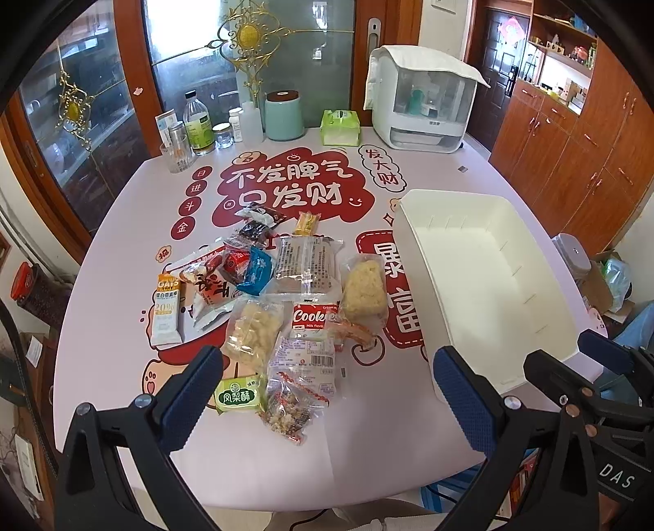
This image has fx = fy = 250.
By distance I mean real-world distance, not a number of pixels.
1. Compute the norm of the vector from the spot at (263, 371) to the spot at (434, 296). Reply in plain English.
That's roughly 22.7 centimetres.
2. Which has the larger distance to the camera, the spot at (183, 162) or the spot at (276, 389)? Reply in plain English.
It's the spot at (183, 162).
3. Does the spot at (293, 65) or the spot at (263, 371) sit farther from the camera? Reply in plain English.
My answer is the spot at (293, 65).
